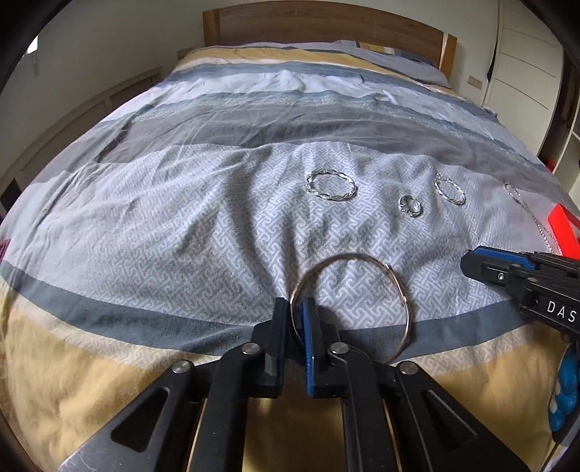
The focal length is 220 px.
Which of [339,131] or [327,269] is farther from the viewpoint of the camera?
[339,131]

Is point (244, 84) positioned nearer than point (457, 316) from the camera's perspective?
No

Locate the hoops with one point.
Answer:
(331, 186)

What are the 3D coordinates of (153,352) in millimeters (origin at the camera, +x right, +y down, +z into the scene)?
(-69, 51, 84)

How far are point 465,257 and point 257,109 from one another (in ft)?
1.05

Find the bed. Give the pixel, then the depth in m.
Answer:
[253, 108], 0.286 m

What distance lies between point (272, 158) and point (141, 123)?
0.31 meters

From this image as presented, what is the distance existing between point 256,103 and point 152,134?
17.2cm

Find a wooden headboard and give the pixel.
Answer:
(326,21)

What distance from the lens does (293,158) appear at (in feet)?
0.63

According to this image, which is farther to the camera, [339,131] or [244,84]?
[244,84]

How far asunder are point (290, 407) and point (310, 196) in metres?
0.13

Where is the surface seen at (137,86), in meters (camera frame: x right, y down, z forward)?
(-1.141, -1.172, 1.001)

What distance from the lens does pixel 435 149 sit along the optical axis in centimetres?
23.5

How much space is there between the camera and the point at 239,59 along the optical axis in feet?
2.58

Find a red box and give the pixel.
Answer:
(563, 226)

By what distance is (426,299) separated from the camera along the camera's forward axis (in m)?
0.11

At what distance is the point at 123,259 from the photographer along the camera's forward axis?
11.6 centimetres

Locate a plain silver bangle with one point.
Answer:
[394, 279]

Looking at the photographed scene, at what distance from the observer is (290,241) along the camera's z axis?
0.440ft

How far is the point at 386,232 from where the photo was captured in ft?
0.46

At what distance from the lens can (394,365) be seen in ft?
0.30
